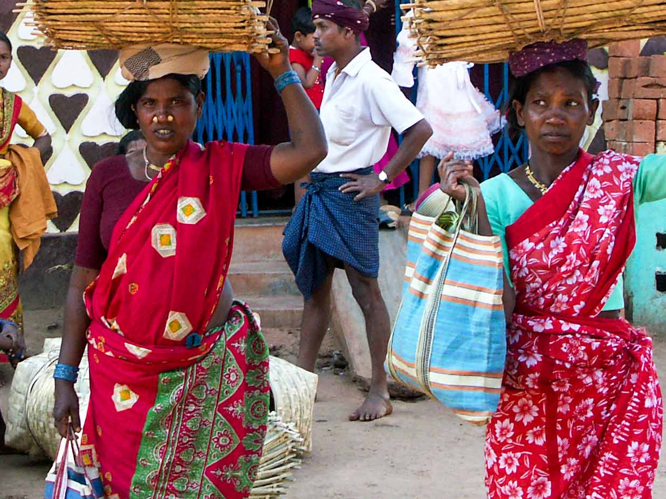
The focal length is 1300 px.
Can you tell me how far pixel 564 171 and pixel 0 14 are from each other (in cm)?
572

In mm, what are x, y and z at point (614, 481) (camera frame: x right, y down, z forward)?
(687, 567, 3237)

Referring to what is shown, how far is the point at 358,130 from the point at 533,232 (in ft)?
10.7

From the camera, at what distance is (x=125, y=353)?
3381mm

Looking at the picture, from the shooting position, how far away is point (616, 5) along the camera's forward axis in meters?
3.02

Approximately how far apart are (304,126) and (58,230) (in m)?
5.34

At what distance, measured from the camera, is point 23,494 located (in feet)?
17.3

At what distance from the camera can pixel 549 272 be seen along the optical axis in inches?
126

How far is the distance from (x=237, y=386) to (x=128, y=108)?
0.81 m

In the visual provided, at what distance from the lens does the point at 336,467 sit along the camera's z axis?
5654 mm

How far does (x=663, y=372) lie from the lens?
743cm

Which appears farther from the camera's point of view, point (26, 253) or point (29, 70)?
point (29, 70)

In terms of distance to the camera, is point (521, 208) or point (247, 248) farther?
point (247, 248)

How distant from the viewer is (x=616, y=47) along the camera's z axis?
27.3ft

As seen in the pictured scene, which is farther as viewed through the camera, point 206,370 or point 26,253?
point 26,253

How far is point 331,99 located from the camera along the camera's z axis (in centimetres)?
646

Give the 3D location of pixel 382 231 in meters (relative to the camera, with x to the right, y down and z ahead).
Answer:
(0.31, -0.12, 8.28)

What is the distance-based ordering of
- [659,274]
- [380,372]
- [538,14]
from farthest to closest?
[659,274]
[380,372]
[538,14]

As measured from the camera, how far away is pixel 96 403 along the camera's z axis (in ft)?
11.4

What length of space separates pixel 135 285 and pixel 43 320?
5.10 metres

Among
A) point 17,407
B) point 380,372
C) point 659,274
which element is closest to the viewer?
point 17,407

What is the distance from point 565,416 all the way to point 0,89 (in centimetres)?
413

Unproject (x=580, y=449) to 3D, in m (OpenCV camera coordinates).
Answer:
(0.62, 0.50, 3.29)
